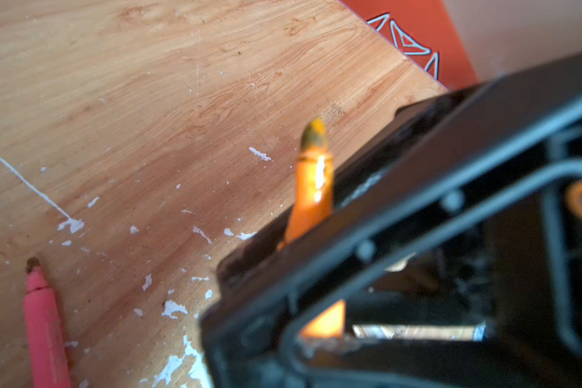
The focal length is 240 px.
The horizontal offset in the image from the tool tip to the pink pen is 172 mm to the left.
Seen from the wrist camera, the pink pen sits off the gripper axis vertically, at 71 mm down.
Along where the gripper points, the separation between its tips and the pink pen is 41 mm.
